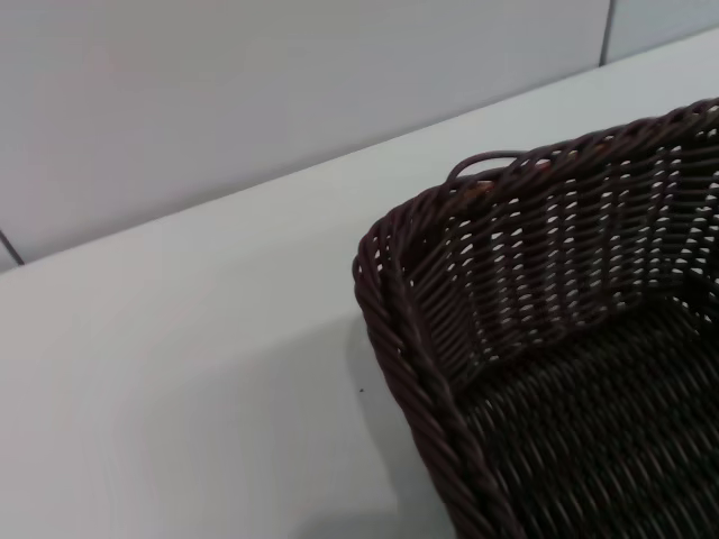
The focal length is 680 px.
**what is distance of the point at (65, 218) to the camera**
45.7cm

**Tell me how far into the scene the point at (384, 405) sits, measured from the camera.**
34.3cm

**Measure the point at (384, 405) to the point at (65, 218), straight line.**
25.7cm

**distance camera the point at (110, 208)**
46.3cm

